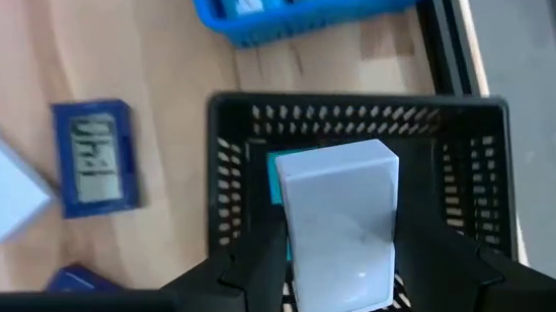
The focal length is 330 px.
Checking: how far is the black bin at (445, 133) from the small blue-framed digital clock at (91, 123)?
20.8 centimeters
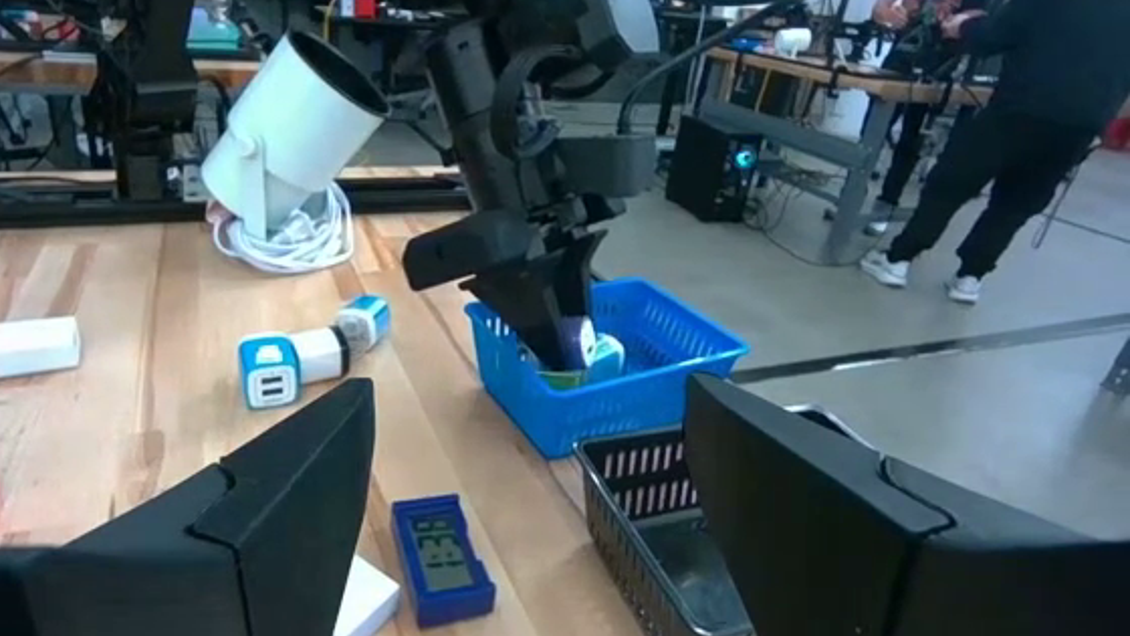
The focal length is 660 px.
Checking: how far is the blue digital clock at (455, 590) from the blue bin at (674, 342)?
25.0 centimeters
